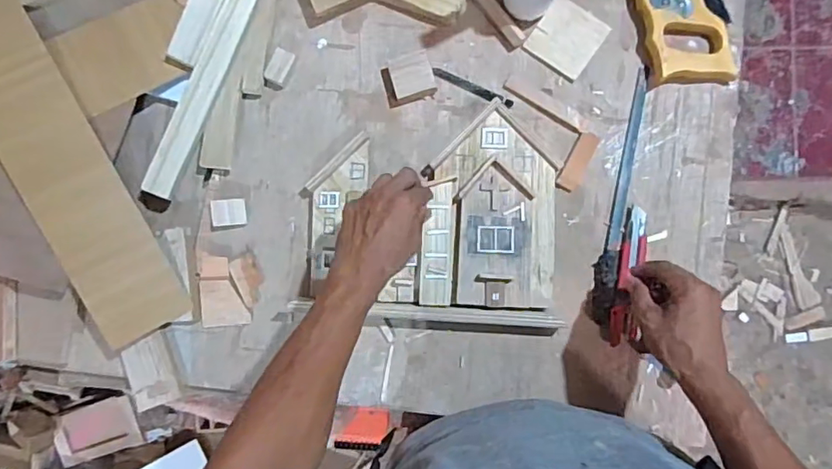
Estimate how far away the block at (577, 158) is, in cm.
66.1
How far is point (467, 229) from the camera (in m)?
0.631
